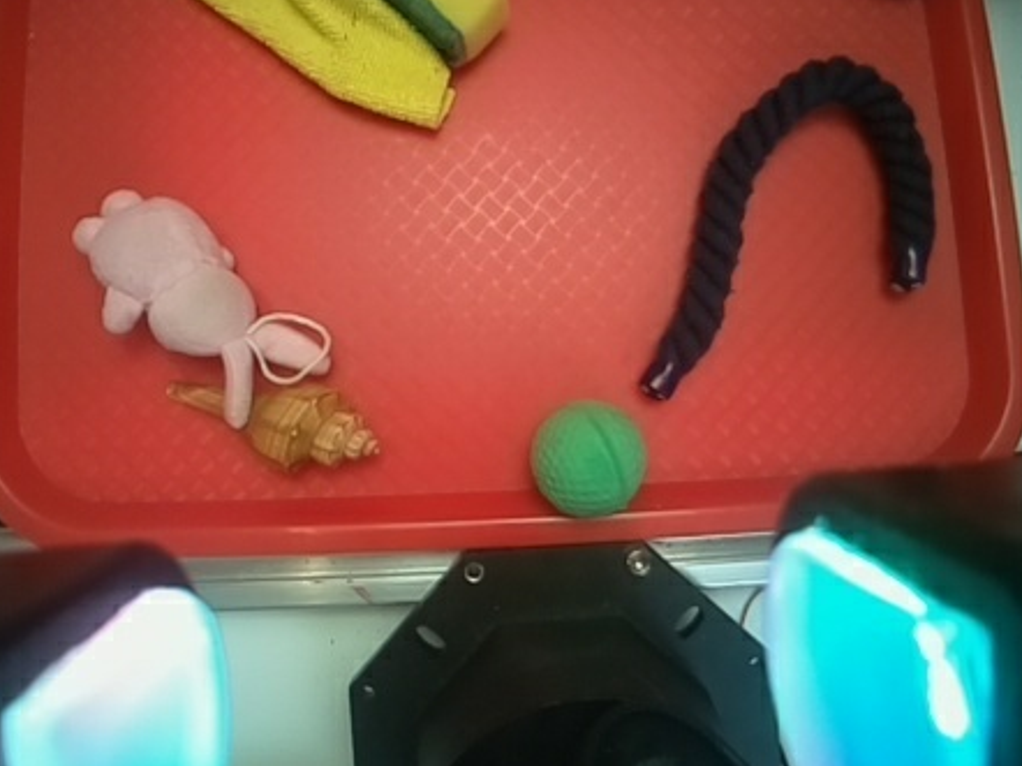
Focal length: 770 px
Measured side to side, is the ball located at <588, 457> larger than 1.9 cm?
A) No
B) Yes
B) Yes
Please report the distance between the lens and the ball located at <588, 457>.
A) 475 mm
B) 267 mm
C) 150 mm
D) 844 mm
B) 267 mm
